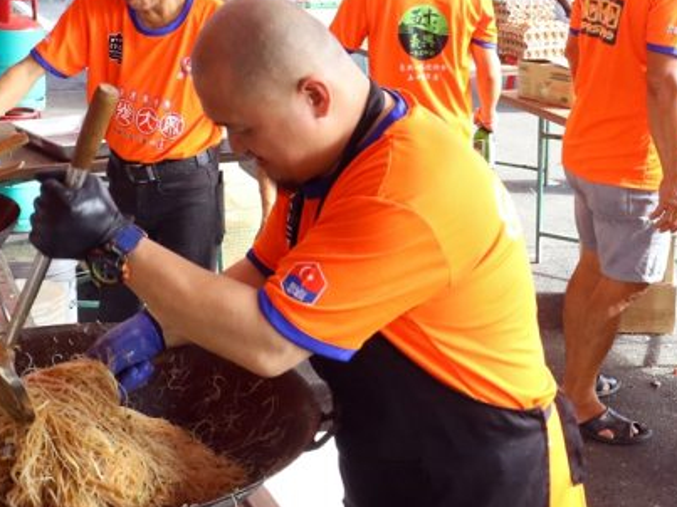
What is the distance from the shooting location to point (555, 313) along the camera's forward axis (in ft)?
20.7

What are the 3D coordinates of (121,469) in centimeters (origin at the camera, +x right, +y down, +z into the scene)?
(-31, 31, 167)

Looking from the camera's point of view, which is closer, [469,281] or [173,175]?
[469,281]

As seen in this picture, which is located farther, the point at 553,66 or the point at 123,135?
the point at 553,66

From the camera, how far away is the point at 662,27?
4098 millimetres

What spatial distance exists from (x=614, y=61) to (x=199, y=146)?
1.58 meters

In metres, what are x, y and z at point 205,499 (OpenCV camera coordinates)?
(-0.20, 0.37, 1.74)

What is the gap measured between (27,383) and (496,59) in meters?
3.71

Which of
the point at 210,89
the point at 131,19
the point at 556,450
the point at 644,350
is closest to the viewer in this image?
the point at 210,89

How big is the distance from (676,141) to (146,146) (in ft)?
6.13

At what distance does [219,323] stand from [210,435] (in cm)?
45

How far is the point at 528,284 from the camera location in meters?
1.86

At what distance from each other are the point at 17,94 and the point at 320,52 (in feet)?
7.94

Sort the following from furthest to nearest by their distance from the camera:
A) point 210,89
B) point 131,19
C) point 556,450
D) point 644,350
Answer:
point 644,350 → point 131,19 → point 556,450 → point 210,89

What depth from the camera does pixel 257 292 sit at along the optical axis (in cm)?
163

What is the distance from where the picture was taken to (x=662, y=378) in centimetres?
542

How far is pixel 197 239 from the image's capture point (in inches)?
160

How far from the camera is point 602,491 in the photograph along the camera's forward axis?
4412 millimetres

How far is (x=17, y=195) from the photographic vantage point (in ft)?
16.6

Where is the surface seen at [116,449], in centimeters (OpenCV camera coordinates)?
(-32, 29, 170)

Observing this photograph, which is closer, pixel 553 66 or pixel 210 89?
pixel 210 89

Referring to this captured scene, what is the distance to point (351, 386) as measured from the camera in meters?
1.86

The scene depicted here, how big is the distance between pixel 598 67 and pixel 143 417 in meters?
3.00
